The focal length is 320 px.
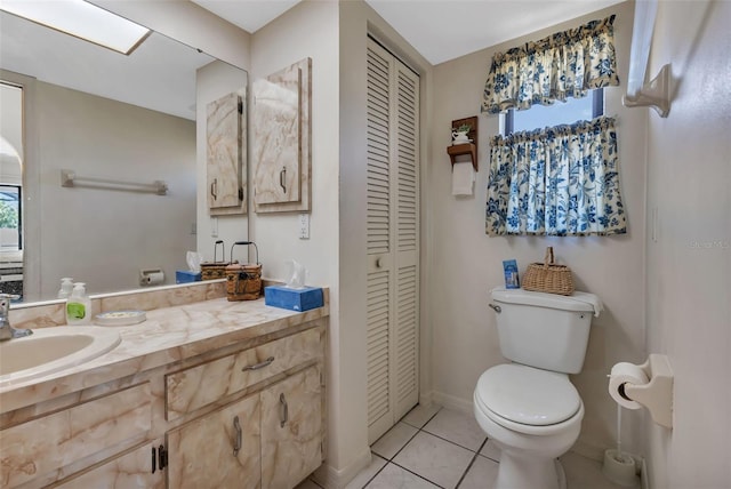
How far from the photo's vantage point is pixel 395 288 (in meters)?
1.96

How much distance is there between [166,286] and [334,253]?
0.81 meters

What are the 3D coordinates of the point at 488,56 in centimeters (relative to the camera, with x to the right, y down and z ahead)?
(76, -116, 200)

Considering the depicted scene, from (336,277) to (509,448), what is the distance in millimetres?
978

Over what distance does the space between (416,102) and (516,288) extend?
1332 millimetres

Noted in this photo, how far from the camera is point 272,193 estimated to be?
1.69 m

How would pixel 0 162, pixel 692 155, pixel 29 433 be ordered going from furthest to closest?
pixel 0 162 → pixel 29 433 → pixel 692 155

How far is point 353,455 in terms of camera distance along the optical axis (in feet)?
5.15

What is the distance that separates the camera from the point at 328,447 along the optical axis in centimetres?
151

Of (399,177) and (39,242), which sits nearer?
(39,242)

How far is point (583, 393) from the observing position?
174 centimetres

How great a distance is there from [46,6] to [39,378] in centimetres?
138

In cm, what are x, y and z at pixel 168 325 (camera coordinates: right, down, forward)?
(-74, 30, 121)

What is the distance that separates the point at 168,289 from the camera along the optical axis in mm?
1515

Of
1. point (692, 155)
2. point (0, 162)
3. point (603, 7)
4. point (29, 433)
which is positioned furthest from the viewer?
point (603, 7)

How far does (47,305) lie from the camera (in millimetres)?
1172

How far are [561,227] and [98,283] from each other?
86.0 inches

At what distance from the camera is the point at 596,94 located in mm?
1713

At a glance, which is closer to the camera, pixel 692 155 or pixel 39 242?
pixel 692 155

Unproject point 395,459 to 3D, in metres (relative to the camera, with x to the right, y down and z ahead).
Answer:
(0.16, 1.12, 1.68)

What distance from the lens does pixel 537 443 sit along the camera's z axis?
1210mm

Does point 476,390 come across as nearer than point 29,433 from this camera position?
No

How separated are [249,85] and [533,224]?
1796mm
